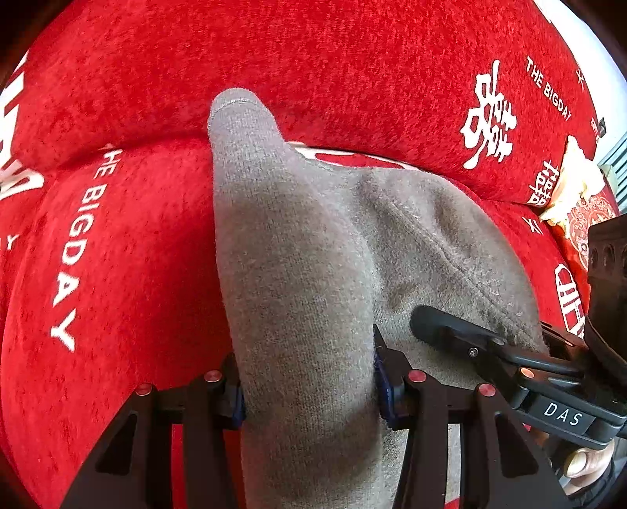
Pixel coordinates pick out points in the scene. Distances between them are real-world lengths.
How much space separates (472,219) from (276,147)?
0.130 meters

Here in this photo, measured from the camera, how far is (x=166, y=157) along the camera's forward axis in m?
0.230

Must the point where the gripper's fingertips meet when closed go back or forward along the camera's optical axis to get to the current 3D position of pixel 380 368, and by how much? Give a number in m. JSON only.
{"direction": "back", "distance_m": 0.046}

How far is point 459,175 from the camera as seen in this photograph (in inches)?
14.16

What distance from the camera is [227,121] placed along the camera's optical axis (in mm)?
109

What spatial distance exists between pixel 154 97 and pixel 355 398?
291 mm

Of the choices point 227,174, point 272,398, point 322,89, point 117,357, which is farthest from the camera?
point 322,89

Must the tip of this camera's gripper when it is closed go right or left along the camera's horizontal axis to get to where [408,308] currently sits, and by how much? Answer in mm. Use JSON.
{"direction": "right", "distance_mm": 50}

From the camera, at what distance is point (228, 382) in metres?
0.076

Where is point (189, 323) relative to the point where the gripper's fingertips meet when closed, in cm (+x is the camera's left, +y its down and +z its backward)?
(8.4, 0.3, -1.3)

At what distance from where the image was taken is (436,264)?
0.123 meters

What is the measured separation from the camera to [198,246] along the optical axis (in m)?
0.178

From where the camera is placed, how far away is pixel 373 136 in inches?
10.77

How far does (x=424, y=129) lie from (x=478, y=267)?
0.246 meters

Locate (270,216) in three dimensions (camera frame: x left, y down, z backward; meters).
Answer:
(0.017, -0.020, -0.091)

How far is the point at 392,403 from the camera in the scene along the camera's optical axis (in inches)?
2.75

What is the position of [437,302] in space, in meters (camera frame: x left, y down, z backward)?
(-0.067, 0.019, -0.121)

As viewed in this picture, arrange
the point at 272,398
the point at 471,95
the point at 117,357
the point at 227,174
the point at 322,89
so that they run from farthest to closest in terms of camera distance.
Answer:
1. the point at 471,95
2. the point at 322,89
3. the point at 117,357
4. the point at 227,174
5. the point at 272,398

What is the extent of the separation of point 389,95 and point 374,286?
232 mm

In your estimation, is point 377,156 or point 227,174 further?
point 377,156

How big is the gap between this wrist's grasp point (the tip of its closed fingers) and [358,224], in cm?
7.0

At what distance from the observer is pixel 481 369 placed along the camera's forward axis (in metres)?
0.091

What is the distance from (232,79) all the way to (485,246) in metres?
0.257

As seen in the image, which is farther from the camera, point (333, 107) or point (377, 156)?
point (377, 156)

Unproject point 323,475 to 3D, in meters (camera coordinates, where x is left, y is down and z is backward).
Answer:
(-0.003, 0.073, -0.061)

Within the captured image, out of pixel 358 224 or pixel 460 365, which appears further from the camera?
pixel 358 224

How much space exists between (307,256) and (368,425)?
0.225 ft
